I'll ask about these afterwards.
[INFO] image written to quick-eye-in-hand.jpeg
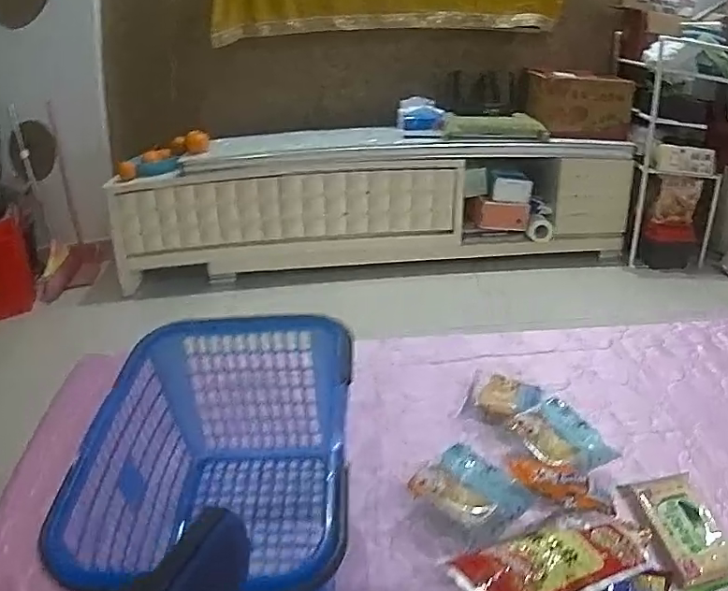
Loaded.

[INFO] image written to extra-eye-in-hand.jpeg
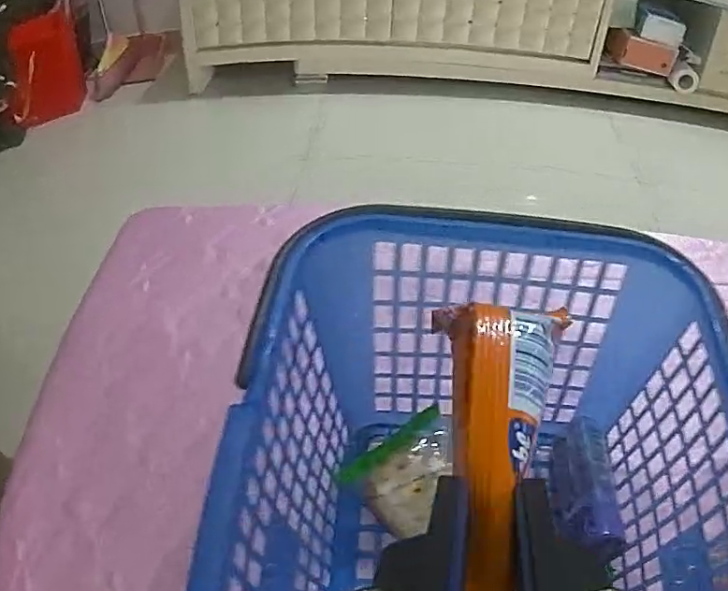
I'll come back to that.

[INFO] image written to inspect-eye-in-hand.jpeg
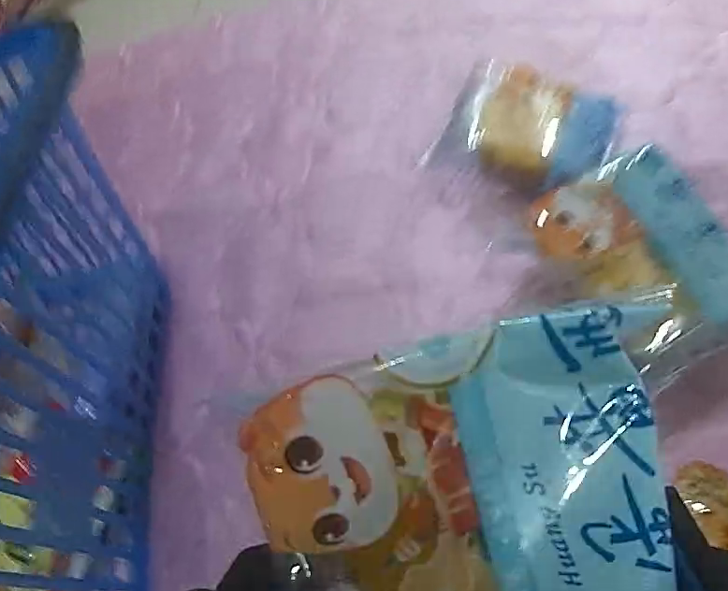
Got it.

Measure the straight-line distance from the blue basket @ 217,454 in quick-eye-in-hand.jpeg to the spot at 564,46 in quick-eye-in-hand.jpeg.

~1.90 metres

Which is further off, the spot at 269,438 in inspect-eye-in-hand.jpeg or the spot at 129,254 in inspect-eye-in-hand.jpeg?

the spot at 129,254 in inspect-eye-in-hand.jpeg

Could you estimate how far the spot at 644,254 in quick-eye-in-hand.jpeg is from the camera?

~1.82 metres

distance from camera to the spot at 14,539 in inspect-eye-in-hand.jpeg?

~0.11 metres

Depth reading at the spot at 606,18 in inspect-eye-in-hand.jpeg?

~0.27 metres

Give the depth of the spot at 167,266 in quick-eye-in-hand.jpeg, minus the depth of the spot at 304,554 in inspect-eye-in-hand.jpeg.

1.72 metres

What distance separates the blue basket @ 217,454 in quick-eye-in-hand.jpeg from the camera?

~0.51 metres

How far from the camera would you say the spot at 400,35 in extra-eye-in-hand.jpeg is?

~1.40 metres

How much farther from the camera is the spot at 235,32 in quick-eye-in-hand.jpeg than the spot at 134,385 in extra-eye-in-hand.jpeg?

1.39 metres

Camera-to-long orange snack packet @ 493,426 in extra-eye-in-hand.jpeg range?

~0.12 metres

